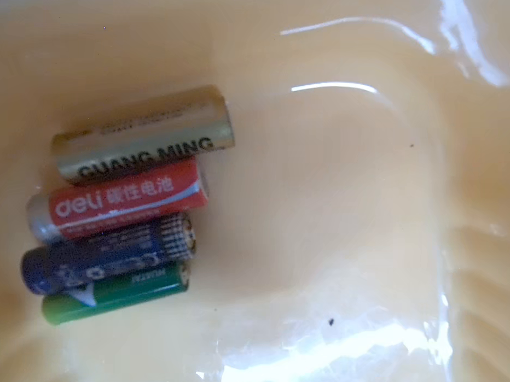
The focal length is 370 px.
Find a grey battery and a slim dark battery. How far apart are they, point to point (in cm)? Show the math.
Grey battery: pixel (168, 128), depth ≈ 10.1 cm
Slim dark battery: pixel (150, 244), depth ≈ 10.7 cm
Difference across the image ≈ 3.1 cm
Depth difference = 10.7 - 10.1 = 0.6 cm
Total distance = √(difference across the image² + depth difference²) = √(3.1² + 0.6²) = 3.2 cm
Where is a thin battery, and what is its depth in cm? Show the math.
Pixel: (117, 292)
Edges: (42, 312), (188, 273)
Apparent span = √((188 - 42)² + (312 - 273)²) = 151 px
Real span ≈ 4.4 cm
Depth = focal length × real span / apparent span = 370 × 4.4 / 151 = 10.8 cm
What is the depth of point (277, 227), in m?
0.124
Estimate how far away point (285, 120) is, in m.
0.115
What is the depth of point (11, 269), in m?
0.113
